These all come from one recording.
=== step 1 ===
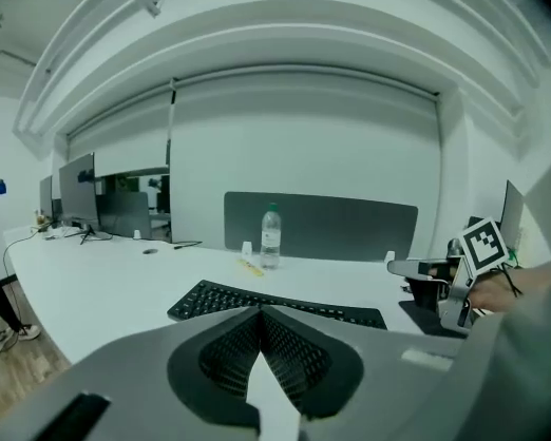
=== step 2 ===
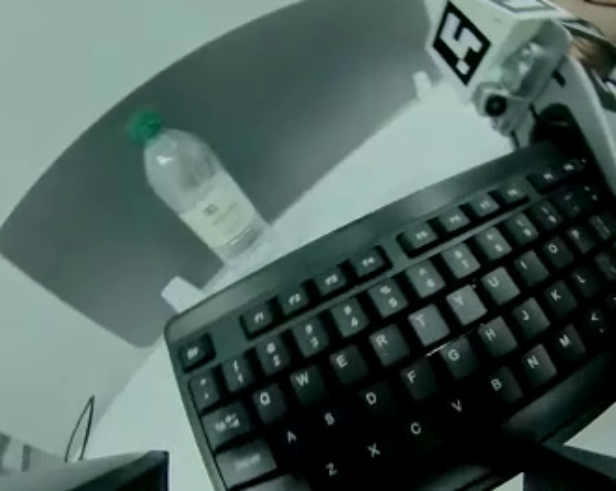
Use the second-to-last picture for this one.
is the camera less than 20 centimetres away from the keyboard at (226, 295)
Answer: Nope
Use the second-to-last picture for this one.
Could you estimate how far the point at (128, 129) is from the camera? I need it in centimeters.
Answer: About 87.8 centimetres
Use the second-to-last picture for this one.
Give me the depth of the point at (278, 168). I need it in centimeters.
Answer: About 84.6 centimetres
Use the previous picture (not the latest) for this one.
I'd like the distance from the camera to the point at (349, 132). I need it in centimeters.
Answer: About 78.1 centimetres
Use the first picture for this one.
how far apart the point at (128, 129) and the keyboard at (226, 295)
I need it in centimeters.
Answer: About 150.2 centimetres
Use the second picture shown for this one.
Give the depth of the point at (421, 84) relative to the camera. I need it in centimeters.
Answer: About 54.5 centimetres
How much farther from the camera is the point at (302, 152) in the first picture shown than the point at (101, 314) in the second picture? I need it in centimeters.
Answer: 50.5 centimetres
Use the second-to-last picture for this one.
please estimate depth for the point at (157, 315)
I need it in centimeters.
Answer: About 26.0 centimetres
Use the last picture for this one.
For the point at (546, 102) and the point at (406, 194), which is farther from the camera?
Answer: The point at (406, 194)
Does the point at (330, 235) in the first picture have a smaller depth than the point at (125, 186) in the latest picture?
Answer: Nope
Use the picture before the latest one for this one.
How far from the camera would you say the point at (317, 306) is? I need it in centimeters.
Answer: About 32.7 centimetres
